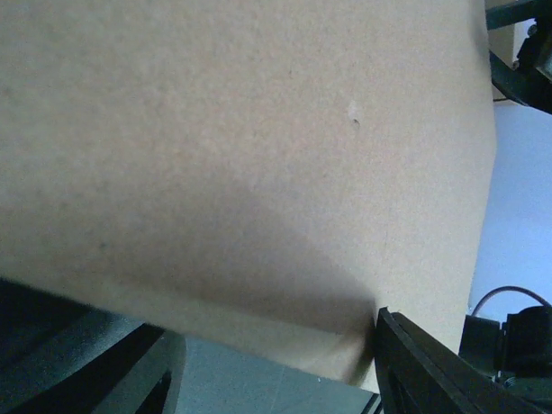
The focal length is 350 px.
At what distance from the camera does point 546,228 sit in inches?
23.98

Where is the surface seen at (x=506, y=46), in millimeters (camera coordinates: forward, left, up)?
(427, -282, 197)

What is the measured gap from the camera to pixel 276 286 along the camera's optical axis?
0.070 meters

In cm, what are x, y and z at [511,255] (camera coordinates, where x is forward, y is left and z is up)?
(64.8, -43.7, -9.0)

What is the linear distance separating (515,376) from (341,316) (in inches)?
15.12

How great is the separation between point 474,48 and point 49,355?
0.695ft

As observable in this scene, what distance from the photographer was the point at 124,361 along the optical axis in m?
0.065

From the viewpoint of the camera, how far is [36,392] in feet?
0.271

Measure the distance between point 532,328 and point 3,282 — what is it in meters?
0.458

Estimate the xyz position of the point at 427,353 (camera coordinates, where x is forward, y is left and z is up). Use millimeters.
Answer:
(67, -29, -28)

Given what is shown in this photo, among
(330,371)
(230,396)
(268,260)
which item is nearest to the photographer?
(268,260)

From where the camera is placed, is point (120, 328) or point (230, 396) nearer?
point (120, 328)

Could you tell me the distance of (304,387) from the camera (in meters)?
0.187

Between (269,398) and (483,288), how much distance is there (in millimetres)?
673

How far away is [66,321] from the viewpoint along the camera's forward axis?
8.6 centimetres

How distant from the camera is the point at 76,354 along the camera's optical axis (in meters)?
0.090

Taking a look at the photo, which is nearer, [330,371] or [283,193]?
[283,193]

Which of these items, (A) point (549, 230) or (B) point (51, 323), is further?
(A) point (549, 230)

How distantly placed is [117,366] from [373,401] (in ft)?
0.862

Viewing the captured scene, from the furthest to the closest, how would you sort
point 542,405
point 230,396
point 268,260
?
point 542,405 > point 230,396 > point 268,260

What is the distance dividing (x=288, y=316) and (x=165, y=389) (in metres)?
0.036

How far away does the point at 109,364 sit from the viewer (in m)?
0.063

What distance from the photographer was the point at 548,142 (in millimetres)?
583
